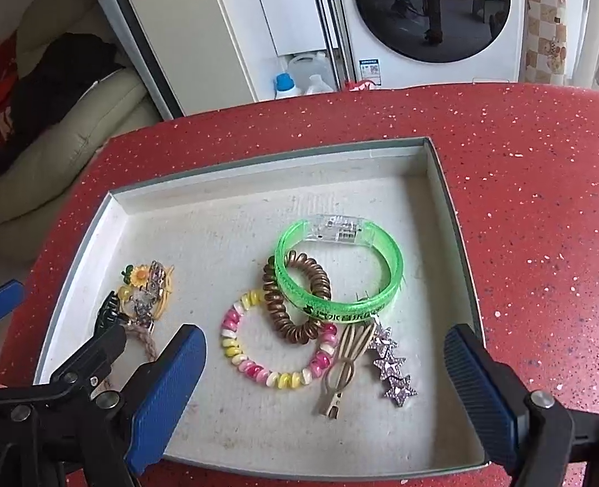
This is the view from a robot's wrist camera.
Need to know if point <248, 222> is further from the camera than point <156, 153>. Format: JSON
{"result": false}

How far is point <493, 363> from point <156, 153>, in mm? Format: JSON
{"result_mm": 408}

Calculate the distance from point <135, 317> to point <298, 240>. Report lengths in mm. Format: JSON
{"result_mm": 133}

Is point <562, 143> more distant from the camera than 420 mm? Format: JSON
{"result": false}

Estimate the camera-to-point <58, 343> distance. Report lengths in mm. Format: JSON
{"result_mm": 216}

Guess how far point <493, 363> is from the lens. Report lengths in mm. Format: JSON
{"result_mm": 80}

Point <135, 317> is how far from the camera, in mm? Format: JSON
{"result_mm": 228}

